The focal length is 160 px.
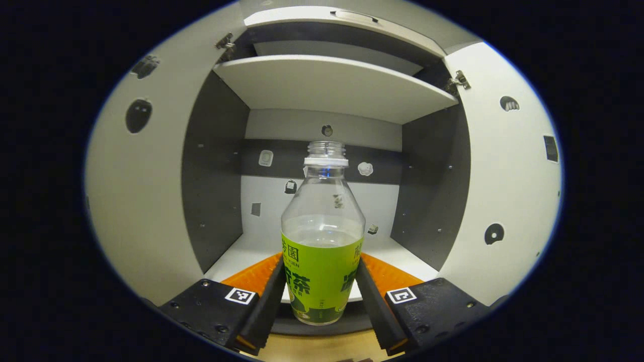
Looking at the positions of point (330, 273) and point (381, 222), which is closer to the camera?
point (330, 273)

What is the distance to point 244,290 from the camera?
67 millimetres

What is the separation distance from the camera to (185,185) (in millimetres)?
179

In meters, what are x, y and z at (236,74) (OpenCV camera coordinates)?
(-0.162, -0.238, 0.208)

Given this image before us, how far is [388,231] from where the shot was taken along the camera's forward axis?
1.601 ft

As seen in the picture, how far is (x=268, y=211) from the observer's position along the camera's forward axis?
438mm

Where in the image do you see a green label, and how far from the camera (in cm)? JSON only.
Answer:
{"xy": [321, 278], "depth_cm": 9.4}

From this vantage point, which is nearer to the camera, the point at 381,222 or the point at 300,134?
the point at 300,134

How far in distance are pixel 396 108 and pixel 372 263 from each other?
1.323ft

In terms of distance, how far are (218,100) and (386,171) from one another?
0.484 metres

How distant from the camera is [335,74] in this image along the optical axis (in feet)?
0.749

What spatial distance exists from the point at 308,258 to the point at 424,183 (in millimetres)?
382

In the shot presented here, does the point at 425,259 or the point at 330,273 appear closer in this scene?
the point at 330,273

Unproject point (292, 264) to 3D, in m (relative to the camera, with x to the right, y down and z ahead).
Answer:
(-0.020, 0.065, 0.100)

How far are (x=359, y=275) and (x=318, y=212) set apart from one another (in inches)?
2.95

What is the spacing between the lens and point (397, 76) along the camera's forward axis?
201 millimetres

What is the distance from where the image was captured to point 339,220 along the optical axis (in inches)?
3.96

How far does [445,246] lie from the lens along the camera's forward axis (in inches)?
9.47
